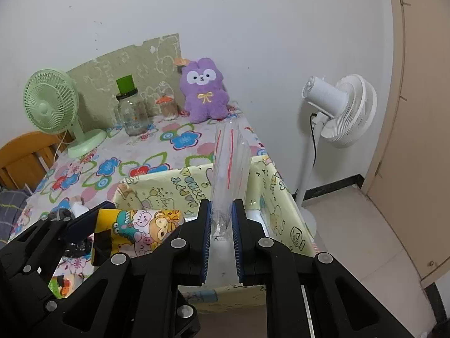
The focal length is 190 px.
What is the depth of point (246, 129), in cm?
50.0
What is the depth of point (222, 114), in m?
0.569
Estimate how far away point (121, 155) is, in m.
0.481
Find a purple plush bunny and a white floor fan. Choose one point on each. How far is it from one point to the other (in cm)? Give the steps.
Purple plush bunny: pixel (207, 98), depth: about 54.7 cm
White floor fan: pixel (345, 106), depth: about 54.0 cm
Gap in the image plane: about 46.8 cm
Depth gap = 54.7 - 54.0 = 0.7 cm
Straight-line distance = sqrt(gap in the image plane^2 + depth gap^2) = sqrt(46.8^2 + 0.7^2) = 46.8 cm
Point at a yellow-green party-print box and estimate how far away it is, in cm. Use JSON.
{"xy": [177, 189], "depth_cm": 24.0}
